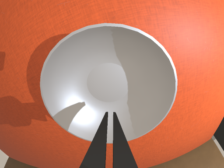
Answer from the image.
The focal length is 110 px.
What depth does the camera see the spot at [146, 59] at? [inches]
Estimated at 5.5 inches.

Let me know the depth of the bowl at [108, 81]. [inches]
About 6.9 inches from the camera.

What depth would a depth sensor at the camera report for the spot at [156, 25]? [inches]
Close to 5.4 inches.

Distance between the spot at [146, 59] and the bowl at [108, 81] please
[inches]
~2.8 inches

Along the viewing direction, how far away is the spot at [178, 106]? [inches]
The spot at [178, 106] sits about 8.4 inches away.

What's the z-distance of the spot at [63, 26] from the camera? [inches]
About 5.3 inches from the camera.

How far into the scene is the spot at [30, 12], counting from the camera? [inches]
4.4 inches from the camera.

Compute the depth of the spot at [164, 136] in camera coordinates. [inches]
It's 10.7 inches away.

